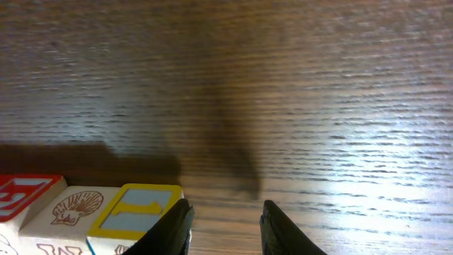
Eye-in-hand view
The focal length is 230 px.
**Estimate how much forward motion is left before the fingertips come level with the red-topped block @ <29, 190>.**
1.0 cm.

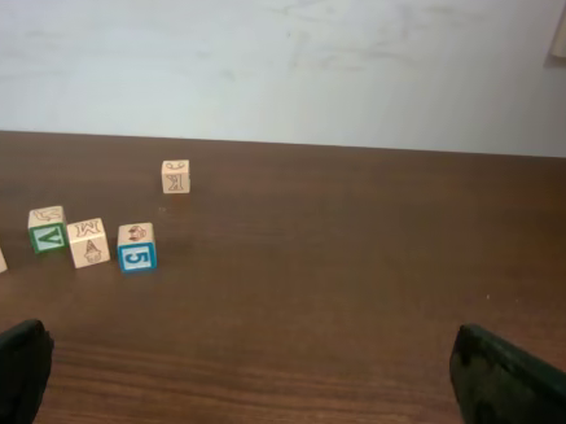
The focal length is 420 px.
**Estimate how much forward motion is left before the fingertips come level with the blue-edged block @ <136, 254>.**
23.4 cm.

